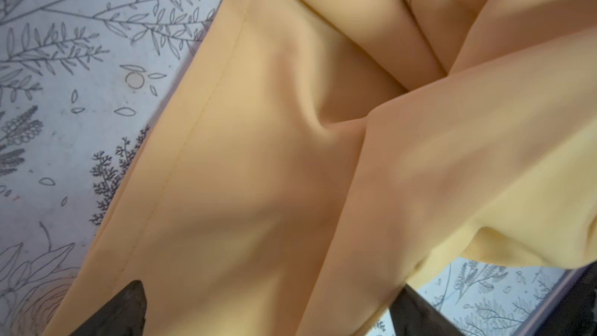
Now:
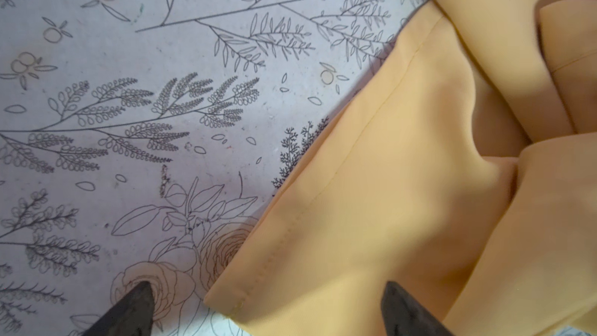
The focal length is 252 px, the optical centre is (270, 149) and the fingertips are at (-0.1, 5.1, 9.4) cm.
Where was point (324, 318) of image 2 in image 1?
out of view
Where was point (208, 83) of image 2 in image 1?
out of view
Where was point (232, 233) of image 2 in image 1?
[51, 294]
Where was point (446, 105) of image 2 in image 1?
[283, 76]
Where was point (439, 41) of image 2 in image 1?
[264, 4]
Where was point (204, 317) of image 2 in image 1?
out of view
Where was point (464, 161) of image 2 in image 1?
[310, 134]
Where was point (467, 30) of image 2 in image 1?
out of view
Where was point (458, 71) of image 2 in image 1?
[288, 35]
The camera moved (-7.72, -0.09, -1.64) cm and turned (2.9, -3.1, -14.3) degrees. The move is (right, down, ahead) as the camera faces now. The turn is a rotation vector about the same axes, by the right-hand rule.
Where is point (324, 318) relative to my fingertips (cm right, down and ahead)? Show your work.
Match in image 1: out of view, so can't triangulate
Depth ~ 13.4 cm
Right of the camera ~ 2.9 cm
Down from the camera ~ 8.4 cm
Offset = (right, down, depth) - fingertips = (2.9, 8.4, 13.4) - (-0.1, 5.1, 9.4) = (3.0, 3.3, 4.0) cm
Between the fingers? no
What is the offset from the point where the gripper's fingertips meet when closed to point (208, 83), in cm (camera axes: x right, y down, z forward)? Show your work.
Match in image 1: out of view, so can't triangulate
Depth ~ 11.8 cm
Right of the camera ~ -2.9 cm
Down from the camera ~ -2.9 cm
Offset = (right, down, depth) - fingertips = (-2.9, -2.9, 11.8) - (-0.1, 5.1, 9.4) = (-2.8, -8.0, 2.4) cm
Between the fingers? no
